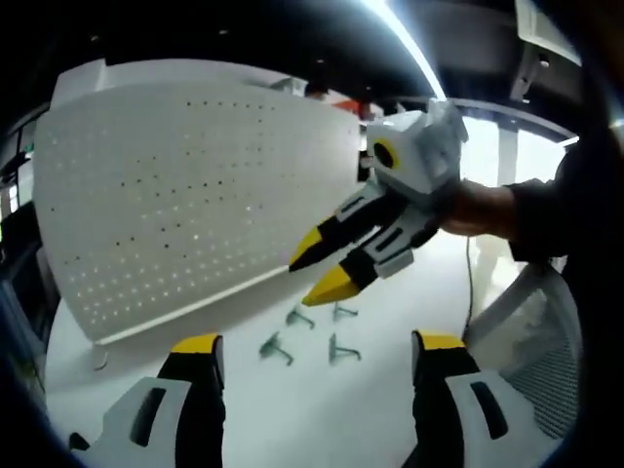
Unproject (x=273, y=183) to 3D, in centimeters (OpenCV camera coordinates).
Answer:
(-7.7, -10.1, 37.0)

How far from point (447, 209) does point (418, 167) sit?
0.056 m

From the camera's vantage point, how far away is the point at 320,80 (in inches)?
114.13

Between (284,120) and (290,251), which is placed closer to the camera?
(284,120)

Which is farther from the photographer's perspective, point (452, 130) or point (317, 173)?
point (317, 173)

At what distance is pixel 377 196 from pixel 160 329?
37.1 centimetres

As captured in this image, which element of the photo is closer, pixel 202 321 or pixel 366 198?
pixel 366 198

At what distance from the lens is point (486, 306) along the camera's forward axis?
0.980 ft

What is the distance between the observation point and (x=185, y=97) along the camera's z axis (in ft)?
0.660

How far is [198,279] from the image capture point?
0.305 meters

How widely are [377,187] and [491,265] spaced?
1.788ft

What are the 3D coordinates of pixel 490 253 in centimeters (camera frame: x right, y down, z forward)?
(61.3, 5.2, 53.0)

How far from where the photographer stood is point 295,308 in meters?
0.333

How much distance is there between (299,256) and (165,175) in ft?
0.726

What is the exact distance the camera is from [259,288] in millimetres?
384

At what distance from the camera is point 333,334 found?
27.9 cm

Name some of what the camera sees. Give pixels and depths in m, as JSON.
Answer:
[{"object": "white table", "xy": [292, 409], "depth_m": 0.168}]

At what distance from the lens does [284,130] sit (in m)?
0.349
